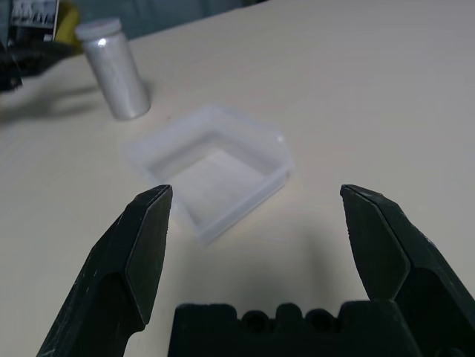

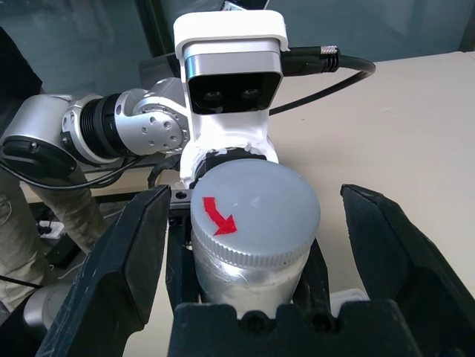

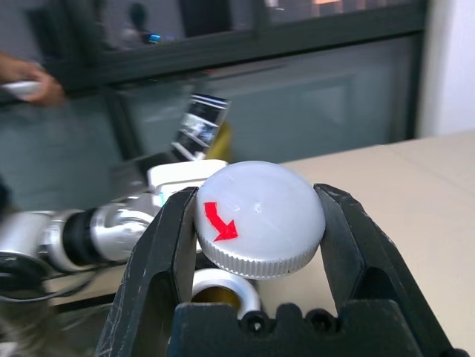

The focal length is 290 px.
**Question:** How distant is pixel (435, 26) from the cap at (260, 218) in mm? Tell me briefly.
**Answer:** The direct distance between the cap at (260, 218) and pixel (435, 26) works out to 1681 mm.

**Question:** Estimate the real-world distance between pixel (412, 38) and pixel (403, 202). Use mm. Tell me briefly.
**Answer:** Pixel (412, 38) and pixel (403, 202) are 1245 mm apart.

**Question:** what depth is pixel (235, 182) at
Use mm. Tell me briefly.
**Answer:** Pixel (235, 182) sits 115 mm from the camera.

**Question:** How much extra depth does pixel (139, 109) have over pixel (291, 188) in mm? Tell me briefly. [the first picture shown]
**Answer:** Subtracting the depth of pixel (291, 188) from that of pixel (139, 109) gives 147 mm.

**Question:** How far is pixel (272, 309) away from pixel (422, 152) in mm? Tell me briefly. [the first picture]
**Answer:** The actual distance between pixel (272, 309) and pixel (422, 152) is close to 182 mm.

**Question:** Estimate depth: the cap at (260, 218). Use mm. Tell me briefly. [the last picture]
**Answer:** The cap at (260, 218) is at a depth of 104 mm.

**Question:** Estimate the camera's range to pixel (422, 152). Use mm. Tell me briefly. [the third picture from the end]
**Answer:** The camera sees pixel (422, 152) at a depth of 238 mm.

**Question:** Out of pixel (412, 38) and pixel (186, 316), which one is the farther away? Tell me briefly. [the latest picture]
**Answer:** Of pixel (412, 38) and pixel (186, 316), the camera is farther from pixel (412, 38).

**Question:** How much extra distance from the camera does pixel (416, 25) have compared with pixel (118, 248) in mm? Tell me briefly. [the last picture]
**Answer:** The depth of pixel (416, 25) exceeds that of pixel (118, 248) by 1055 mm.

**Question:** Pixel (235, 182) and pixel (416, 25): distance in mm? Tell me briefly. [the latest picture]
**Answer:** The distance of pixel (235, 182) from pixel (416, 25) is about 1630 mm.

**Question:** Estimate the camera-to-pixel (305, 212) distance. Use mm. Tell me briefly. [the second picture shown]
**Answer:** From where the picture was taken, pixel (305, 212) is about 105 mm away.

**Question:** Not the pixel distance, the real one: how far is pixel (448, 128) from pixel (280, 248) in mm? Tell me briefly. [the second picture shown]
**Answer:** The segment joining pixel (448, 128) and pixel (280, 248) has a length of 477 mm.

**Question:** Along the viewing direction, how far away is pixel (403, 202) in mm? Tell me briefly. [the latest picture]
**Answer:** Pixel (403, 202) is at a depth of 529 mm.

